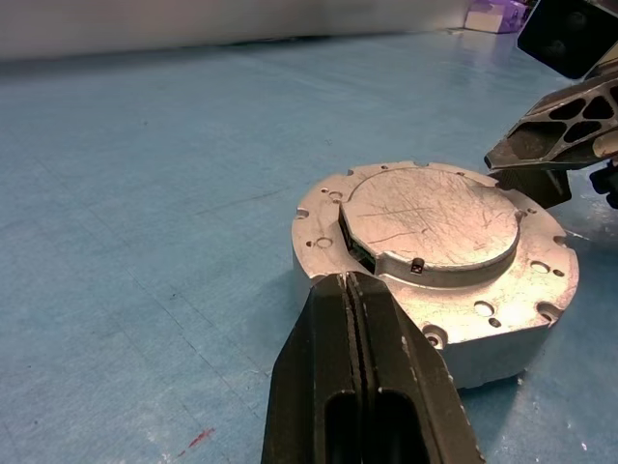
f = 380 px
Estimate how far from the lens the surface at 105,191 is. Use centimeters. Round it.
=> 21 centimeters, roughly.
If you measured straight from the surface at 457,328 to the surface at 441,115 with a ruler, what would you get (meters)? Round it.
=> Roughly 0.32 meters in a straight line.
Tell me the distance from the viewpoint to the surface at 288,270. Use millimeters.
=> It's about 168 millimeters away.
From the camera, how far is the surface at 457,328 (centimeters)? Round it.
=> Around 10 centimeters.
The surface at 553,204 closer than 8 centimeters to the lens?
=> No
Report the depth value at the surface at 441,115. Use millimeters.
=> I'd estimate 371 millimeters.
